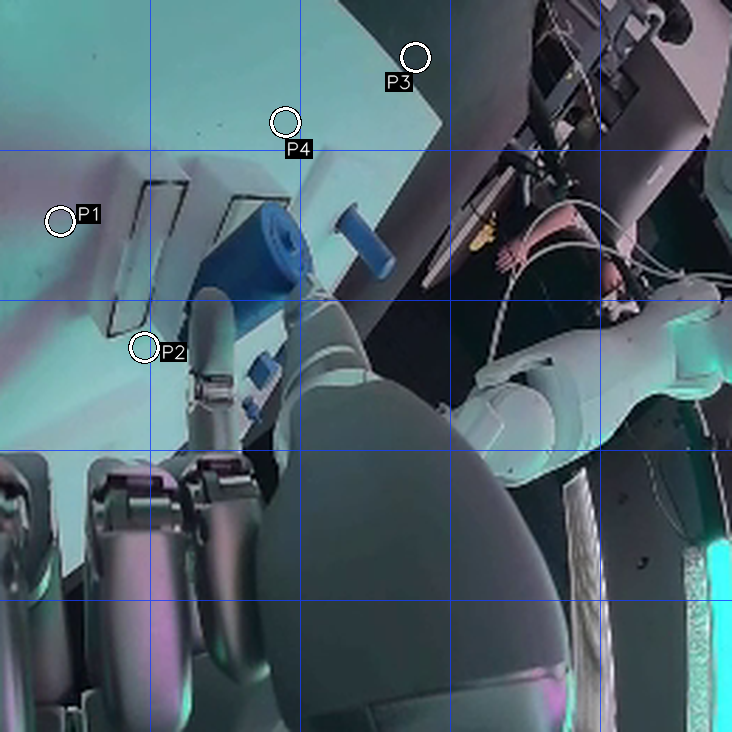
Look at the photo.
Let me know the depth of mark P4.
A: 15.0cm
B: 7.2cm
A
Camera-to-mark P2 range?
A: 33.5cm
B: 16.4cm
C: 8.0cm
B
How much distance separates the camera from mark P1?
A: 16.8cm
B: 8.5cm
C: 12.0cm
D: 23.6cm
B
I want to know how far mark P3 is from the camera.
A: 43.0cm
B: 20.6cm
B
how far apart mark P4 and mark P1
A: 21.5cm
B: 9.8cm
B
